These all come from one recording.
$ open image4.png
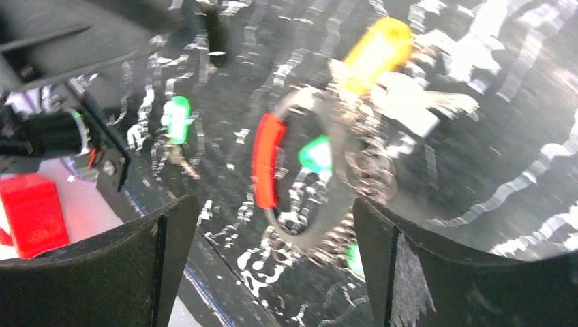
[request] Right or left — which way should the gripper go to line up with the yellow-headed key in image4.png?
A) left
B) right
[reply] B)
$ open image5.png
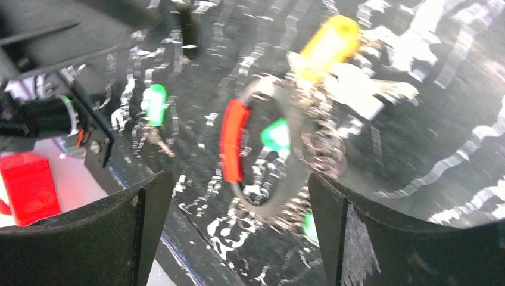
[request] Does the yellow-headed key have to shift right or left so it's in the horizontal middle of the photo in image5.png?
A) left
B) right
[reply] A)
